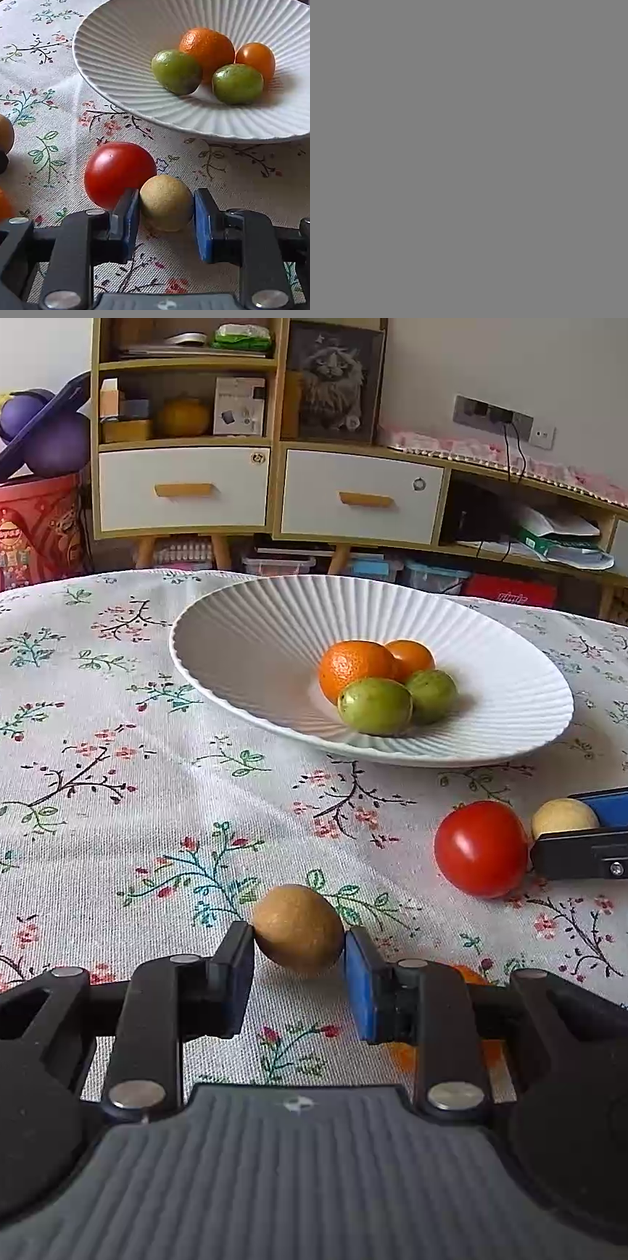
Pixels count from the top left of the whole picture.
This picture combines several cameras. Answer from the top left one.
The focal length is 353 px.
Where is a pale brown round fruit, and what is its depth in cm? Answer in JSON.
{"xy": [166, 201], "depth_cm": 13.1}
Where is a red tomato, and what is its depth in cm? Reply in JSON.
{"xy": [119, 173], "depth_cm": 16.3}
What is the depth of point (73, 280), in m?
0.062
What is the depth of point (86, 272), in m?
0.066
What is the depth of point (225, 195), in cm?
18.5
